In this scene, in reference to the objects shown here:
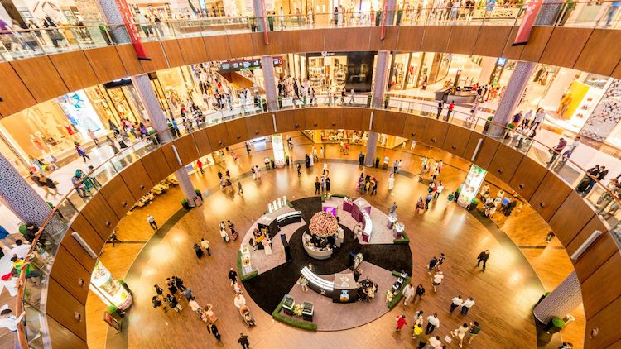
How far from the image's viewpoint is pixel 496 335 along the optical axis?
11.0 m

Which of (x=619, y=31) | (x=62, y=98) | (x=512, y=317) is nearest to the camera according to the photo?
(x=619, y=31)

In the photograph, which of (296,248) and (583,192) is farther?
(296,248)

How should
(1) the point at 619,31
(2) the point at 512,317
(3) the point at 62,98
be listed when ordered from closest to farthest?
(1) the point at 619,31 → (2) the point at 512,317 → (3) the point at 62,98

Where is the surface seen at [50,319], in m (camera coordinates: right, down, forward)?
(-6.72, 3.75, 6.54)

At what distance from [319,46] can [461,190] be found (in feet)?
45.5

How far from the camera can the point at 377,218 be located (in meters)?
17.0

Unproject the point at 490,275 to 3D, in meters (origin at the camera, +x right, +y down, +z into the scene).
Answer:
(9.47, 5.33, 13.32)

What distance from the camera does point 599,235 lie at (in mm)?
7945

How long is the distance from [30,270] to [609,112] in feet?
79.8

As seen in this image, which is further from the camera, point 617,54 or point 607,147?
point 607,147

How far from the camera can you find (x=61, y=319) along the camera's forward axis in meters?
7.03

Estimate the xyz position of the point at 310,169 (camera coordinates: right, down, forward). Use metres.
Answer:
(0.04, -0.48, 22.42)

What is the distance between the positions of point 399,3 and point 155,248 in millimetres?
25758

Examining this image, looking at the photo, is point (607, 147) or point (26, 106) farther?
point (607, 147)

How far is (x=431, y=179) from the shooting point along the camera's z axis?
62.8 feet

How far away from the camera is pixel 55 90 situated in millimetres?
9320

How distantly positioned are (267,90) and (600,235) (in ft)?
59.5

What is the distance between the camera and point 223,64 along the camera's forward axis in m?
18.1

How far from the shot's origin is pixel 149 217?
16484 mm

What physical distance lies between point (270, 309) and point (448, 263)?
9.89m

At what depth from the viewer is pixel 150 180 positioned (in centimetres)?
1374

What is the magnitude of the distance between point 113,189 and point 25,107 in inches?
166
